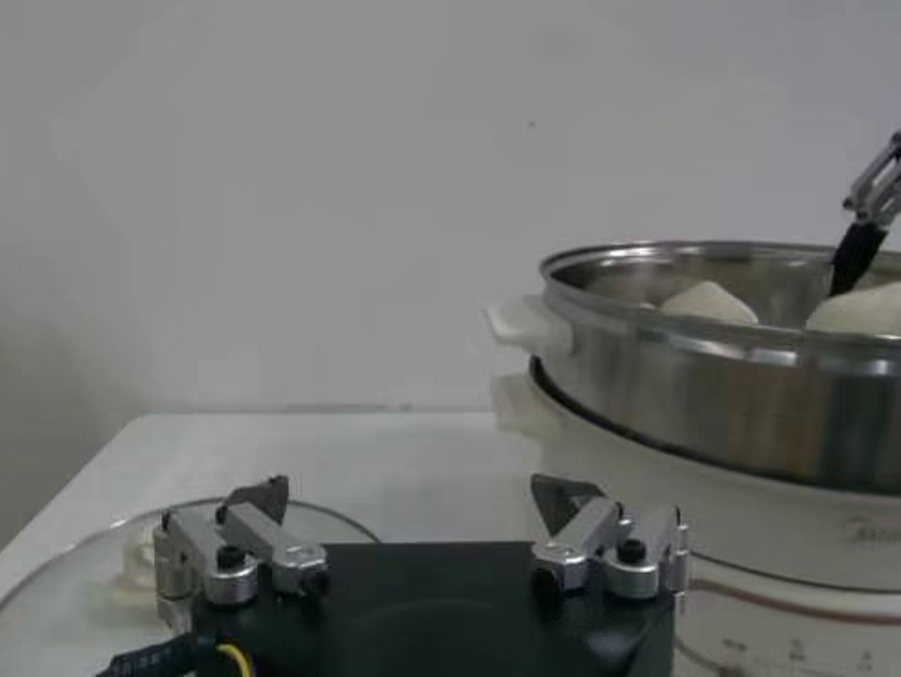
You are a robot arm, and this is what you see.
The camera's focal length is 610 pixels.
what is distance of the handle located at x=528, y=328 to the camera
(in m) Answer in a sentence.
In this image, the depth of the handle located at x=528, y=328 is roughly 0.360 metres.
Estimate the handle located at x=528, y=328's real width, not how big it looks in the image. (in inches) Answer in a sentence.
The handle located at x=528, y=328 measures 1.6 inches across.
